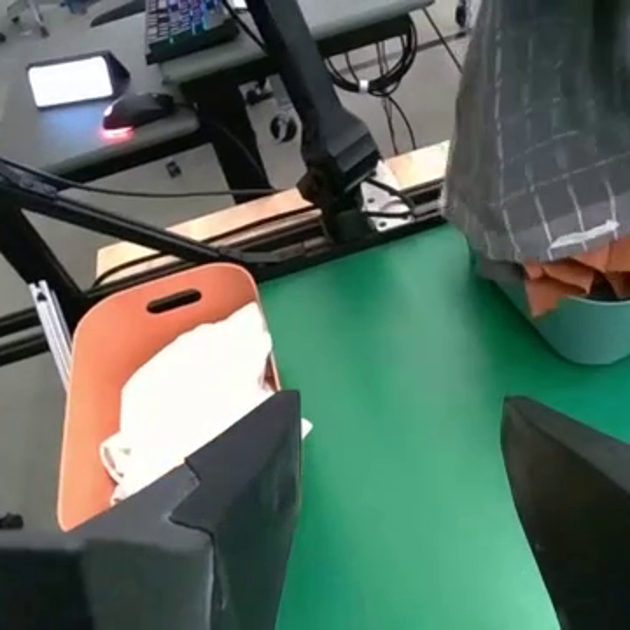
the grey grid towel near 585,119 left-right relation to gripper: right
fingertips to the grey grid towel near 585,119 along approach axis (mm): 351
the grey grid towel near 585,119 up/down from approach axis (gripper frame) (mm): up 47
